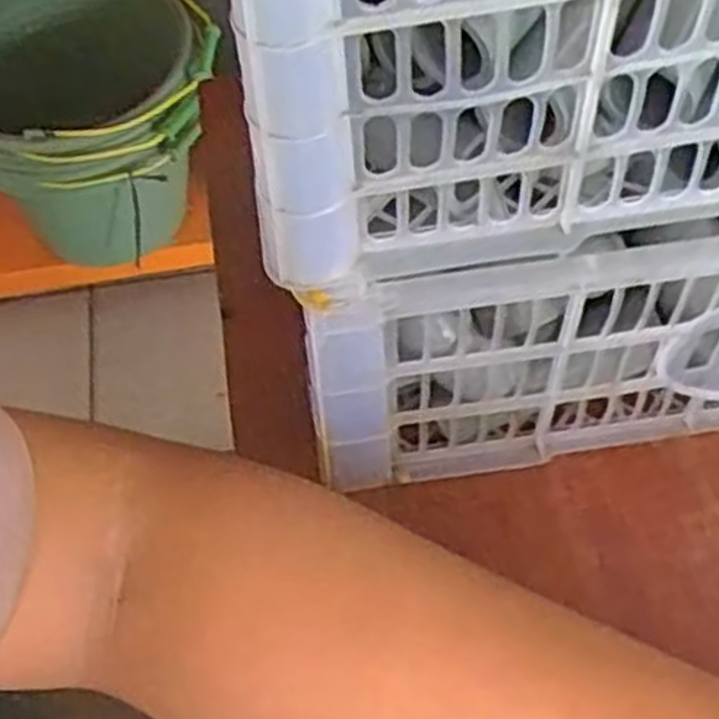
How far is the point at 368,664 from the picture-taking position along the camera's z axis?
12.89 inches

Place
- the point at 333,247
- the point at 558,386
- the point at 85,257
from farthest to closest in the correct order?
1. the point at 85,257
2. the point at 558,386
3. the point at 333,247

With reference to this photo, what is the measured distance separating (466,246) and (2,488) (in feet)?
0.579

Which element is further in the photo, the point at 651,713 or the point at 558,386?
the point at 558,386

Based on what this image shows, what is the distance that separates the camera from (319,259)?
0.299m

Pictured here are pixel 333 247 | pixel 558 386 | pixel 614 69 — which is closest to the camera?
pixel 614 69

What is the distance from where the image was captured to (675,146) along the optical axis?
0.298 m

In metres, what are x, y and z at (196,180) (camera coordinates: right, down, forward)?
(-0.188, -0.207, 1.112)

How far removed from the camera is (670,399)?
438 millimetres

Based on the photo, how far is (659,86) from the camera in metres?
0.282

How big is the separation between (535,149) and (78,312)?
3.903 feet

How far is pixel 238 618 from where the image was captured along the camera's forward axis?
1.109ft

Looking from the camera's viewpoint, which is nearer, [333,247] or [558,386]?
[333,247]

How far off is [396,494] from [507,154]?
0.627ft

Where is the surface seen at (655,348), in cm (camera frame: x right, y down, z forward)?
(11.7, -0.5, 39.5)

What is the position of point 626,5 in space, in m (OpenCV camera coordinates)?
(0.067, -0.089, 0.246)

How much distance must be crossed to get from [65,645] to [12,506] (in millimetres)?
59

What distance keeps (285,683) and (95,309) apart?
3.695 feet

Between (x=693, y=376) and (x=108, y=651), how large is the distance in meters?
0.259

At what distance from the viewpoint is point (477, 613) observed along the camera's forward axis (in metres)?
0.338

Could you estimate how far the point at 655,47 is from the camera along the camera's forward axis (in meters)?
0.263

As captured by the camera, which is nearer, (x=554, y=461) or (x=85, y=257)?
(x=554, y=461)

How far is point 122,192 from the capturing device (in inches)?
40.74
